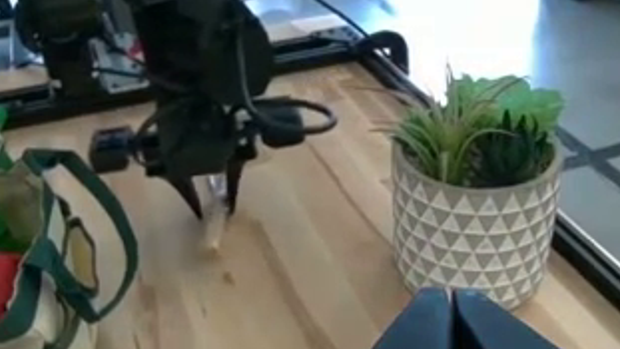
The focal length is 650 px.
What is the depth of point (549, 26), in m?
3.223
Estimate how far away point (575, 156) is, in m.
2.293
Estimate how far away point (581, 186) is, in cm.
214.9
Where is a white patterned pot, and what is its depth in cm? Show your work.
Location: (471, 232)
Edge pixels: (395, 224), (553, 228)
Apparent size = √((553 - 395)² + (228 - 224)²) = 158 px
Actual size ≈ 12.0 cm
Distance from the camera = focal length · actual size / apparent size = 650 · 12.0 / 158 = 49.4 cm
